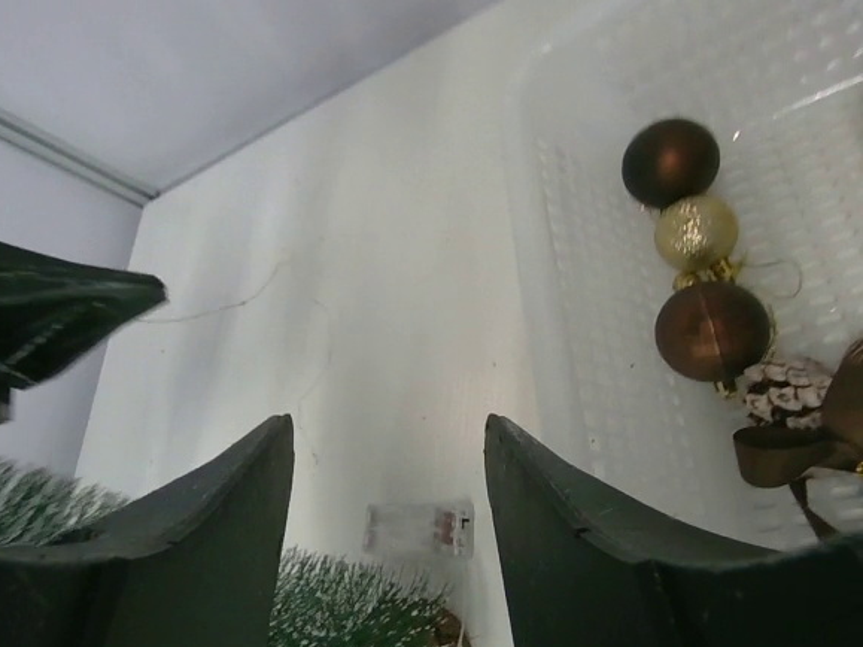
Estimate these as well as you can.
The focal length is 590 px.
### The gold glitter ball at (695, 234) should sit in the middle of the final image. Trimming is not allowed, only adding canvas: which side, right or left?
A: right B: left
A: right

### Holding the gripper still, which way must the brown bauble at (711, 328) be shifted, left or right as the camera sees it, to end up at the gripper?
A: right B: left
B: left

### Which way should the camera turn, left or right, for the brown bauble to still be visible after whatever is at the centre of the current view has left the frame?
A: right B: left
A: right

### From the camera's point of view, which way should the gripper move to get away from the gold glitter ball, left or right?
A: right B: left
B: left

